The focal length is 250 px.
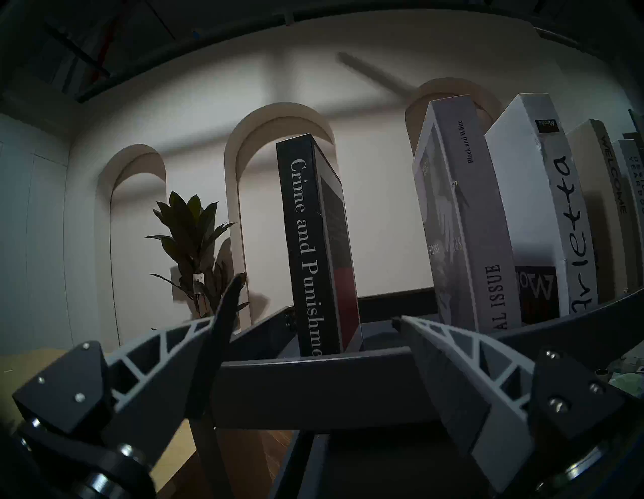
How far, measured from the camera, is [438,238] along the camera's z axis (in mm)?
291

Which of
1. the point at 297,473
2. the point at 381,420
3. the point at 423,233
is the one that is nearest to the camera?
the point at 381,420

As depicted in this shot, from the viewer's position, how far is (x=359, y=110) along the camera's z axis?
63.63 inches

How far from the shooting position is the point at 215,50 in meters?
1.804

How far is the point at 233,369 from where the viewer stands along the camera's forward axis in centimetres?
19.0

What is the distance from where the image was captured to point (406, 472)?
0.355 meters

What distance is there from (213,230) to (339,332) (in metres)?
1.604

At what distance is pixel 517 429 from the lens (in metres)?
0.050

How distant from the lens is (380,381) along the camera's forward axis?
0.175 meters

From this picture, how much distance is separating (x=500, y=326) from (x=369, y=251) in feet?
4.436

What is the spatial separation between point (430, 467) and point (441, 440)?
77mm

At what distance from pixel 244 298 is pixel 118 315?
4.094ft

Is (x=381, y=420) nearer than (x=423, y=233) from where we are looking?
Yes

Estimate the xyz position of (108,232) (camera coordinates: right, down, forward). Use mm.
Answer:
(-1886, -165, 1956)

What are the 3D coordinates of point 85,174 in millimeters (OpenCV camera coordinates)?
(-2127, -695, 1851)

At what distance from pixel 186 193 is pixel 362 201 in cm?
125.3

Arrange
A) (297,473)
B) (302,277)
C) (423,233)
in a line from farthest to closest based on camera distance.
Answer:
1. (423,233)
2. (297,473)
3. (302,277)

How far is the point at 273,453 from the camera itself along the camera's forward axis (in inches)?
45.52

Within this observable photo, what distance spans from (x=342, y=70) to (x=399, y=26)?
666 millimetres

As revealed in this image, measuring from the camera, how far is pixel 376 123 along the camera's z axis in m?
1.596

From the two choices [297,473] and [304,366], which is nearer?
[304,366]

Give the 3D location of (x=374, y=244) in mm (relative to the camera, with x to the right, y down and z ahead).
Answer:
(349, -36, 1530)

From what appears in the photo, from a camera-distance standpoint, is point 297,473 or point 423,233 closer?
point 297,473
